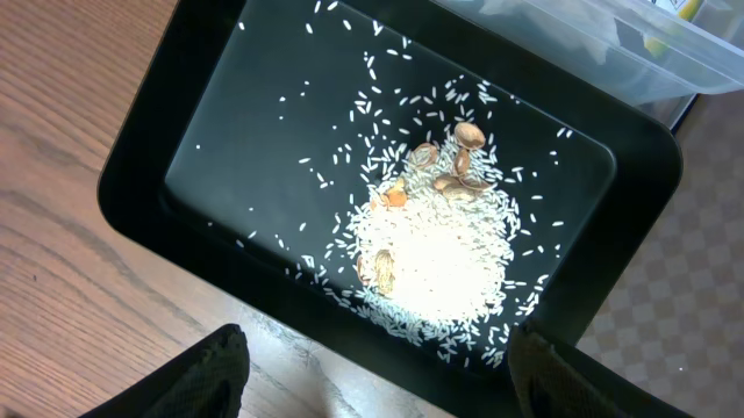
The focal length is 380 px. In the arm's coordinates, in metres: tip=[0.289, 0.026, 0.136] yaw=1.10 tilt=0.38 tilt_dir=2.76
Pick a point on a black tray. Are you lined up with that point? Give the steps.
Black tray: pixel (181, 189)
Going straight down, the gripper lands at: (381, 246)
Offset right in the picture ~ -0.131 m
Offset up in the picture ~ 0.034 m
Picture right, in the arm's axes = (cos(yaw), sin(yaw)) = (cos(1.10), sin(1.10)) = (0.454, 0.891)
Picture up, in the arm's axes = (-sin(yaw), cos(yaw)) = (-0.891, 0.454)
Move = offset right * picture right + offset up * picture up = -0.131 * (0.454, 0.891) + 0.034 * (-0.891, 0.454) = (-0.090, -0.101) m
Target = tip + move = (0.289, 0.026) + (-0.090, -0.101) = (0.199, -0.075) m
Length of the move = sqrt((-0.090)**2 + (-0.101)**2) = 0.135 m
Lined up (within 0.02 m)? 0.135 >= 0.02, so no
